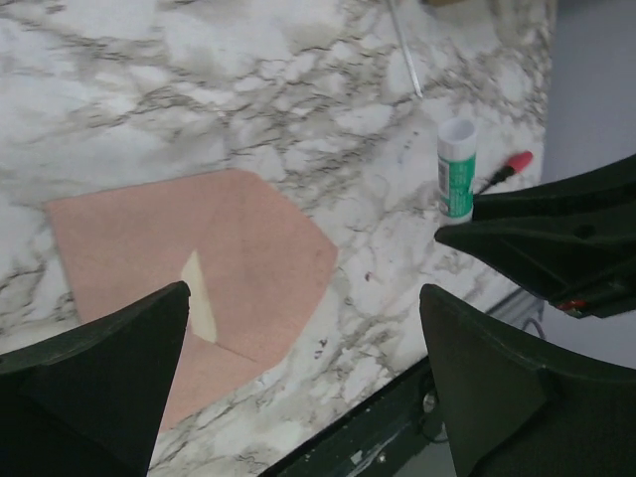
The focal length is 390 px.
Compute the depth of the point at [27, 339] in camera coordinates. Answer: 206 millimeters
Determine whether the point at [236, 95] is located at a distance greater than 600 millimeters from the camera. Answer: no
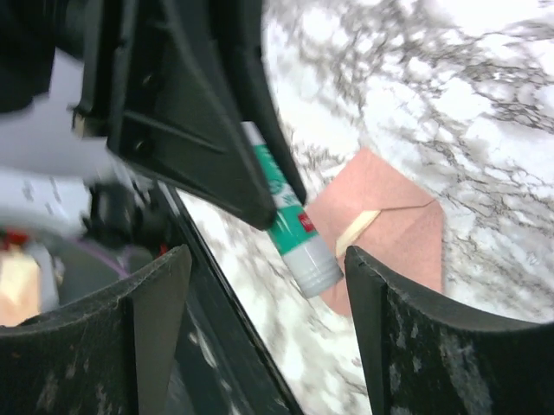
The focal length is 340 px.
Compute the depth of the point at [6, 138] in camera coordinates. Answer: 613 millimeters
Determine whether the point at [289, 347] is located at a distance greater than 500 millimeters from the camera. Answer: no
